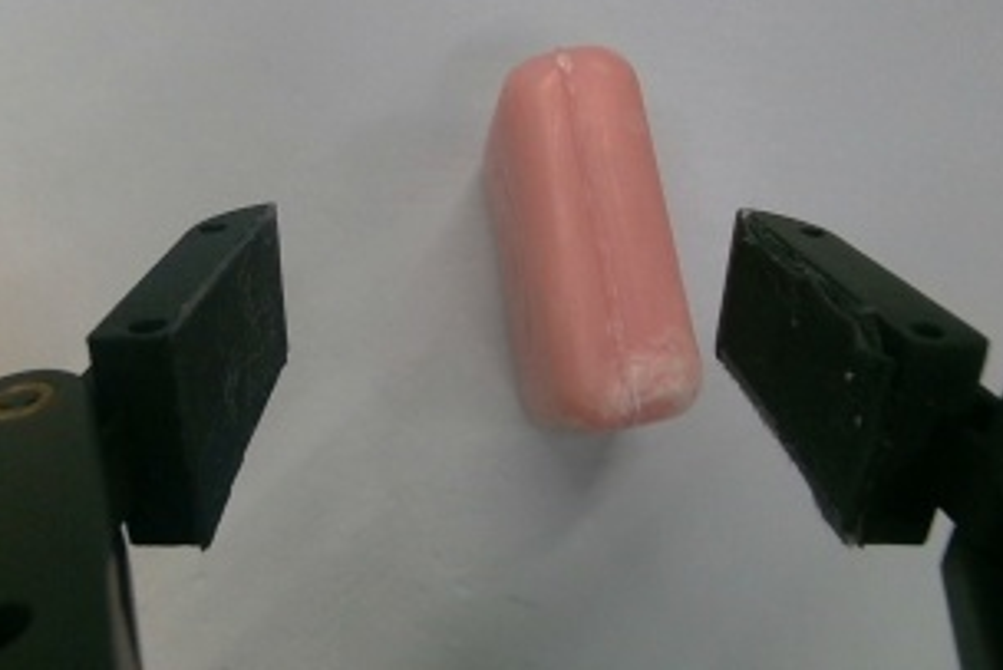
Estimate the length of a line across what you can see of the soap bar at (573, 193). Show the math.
True size ≈ 7.5 cm
Endpoints: (546, 56), (620, 425)
Apparent size = √((620 − 546)² + (425 − 56)²) = 376 px
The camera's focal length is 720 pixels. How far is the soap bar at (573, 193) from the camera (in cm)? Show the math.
Distance = focal length × true size / apparent size = 720 × 7.5 / 376 = 14.4 cm
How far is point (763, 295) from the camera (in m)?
0.096
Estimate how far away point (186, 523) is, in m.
0.079
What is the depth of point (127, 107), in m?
0.195
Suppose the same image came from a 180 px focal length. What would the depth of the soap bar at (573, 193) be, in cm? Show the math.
Distance = focal length × true size / apparent size = 180 × 7.5 / 376 = 3.6 cm
